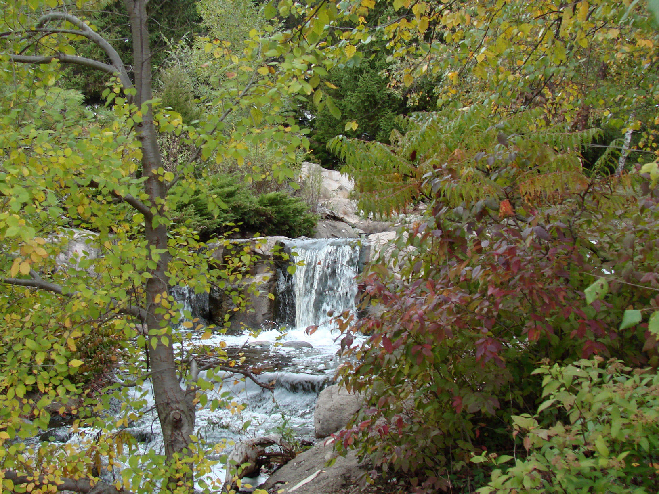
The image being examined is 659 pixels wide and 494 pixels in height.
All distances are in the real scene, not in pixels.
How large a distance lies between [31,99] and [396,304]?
8.16 ft

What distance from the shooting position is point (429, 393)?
3.03 metres

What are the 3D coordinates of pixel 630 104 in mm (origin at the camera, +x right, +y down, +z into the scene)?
(2987, -1420, 5227)

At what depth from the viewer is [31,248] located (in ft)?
6.00

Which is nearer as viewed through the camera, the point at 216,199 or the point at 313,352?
the point at 216,199

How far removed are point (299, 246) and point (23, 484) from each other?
976 centimetres

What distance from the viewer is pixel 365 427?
2.94 meters

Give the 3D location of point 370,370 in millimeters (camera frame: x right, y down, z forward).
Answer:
(228, 699, 2968)

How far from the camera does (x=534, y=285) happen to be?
2.34 m

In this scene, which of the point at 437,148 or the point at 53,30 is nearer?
the point at 53,30

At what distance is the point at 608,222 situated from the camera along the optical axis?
2920mm

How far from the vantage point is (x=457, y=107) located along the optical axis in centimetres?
483

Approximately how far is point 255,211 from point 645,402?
1283 cm

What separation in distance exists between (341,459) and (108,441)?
191 cm

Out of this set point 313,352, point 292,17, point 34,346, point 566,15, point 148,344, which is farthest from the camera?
point 292,17

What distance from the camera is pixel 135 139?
10.5ft

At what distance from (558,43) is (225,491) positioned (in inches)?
142

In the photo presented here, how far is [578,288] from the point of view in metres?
2.83

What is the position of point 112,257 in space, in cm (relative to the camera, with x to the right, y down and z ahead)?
(-107, 5, 251)

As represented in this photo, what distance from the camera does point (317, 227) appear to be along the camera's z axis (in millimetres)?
16691

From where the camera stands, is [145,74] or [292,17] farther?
[292,17]

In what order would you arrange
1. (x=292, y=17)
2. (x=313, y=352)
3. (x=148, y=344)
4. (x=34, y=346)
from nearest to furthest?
(x=34, y=346) < (x=148, y=344) < (x=313, y=352) < (x=292, y=17)

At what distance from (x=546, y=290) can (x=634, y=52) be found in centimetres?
462
